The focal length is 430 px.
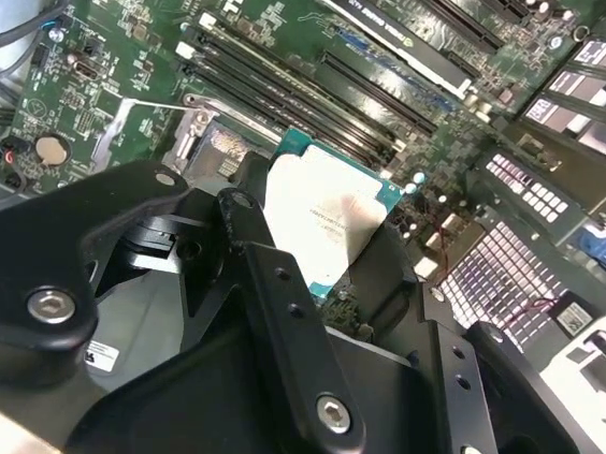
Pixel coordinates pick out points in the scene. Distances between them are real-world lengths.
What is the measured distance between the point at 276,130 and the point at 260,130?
0.011 meters

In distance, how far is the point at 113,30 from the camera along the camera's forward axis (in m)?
0.256

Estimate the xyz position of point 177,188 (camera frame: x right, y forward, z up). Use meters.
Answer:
(-0.031, 0.103, 0.009)

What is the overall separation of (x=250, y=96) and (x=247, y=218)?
7.53 inches

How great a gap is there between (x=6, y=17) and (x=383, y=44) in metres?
0.238

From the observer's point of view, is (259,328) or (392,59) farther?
(392,59)

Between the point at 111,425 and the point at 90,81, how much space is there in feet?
0.890

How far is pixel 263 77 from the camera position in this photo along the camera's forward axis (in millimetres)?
270

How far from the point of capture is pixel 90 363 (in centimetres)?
22.6

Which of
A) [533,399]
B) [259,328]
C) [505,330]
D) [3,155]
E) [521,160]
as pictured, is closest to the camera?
[259,328]

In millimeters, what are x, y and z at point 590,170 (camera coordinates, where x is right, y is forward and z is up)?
(143, 215, 28)

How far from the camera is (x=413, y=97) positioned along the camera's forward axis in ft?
0.930

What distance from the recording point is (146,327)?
0.883 feet

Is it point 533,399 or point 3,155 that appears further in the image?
point 3,155

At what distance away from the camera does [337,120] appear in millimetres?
287

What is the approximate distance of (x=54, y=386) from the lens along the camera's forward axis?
5.9 cm

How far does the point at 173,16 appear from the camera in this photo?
10.01 inches
